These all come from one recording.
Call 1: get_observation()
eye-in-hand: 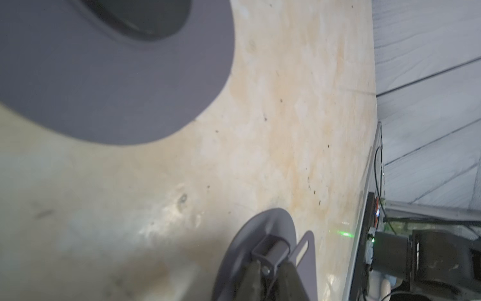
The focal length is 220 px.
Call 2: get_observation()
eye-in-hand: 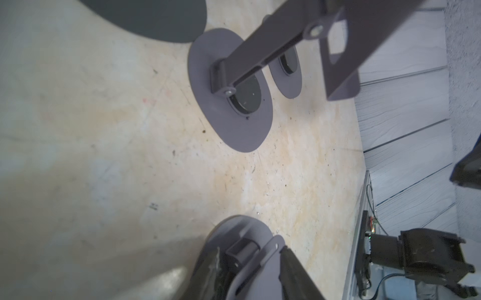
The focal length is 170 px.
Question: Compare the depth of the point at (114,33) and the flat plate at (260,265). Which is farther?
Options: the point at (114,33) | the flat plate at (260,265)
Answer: the flat plate at (260,265)

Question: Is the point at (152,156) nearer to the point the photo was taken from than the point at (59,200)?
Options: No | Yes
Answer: No

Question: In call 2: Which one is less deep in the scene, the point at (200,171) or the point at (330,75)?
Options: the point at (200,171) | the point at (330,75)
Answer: the point at (330,75)

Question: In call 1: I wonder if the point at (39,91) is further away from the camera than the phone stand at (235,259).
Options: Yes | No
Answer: No

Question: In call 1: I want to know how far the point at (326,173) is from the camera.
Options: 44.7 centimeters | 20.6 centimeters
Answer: 20.6 centimeters

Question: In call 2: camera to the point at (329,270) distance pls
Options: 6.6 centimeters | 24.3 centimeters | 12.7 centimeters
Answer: 24.3 centimeters

